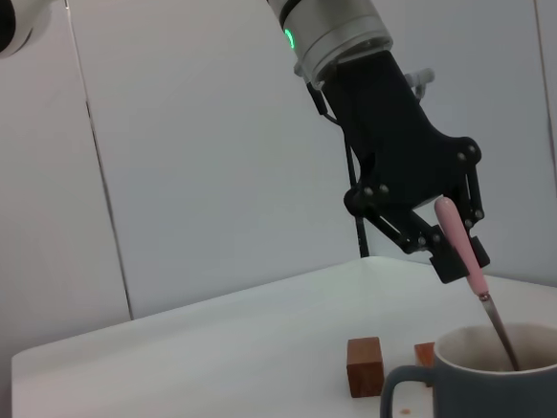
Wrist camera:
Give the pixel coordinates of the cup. [497, 385]
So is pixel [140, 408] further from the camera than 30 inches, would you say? No.
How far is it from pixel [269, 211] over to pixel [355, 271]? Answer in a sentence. The distance is about 6.7 inches.
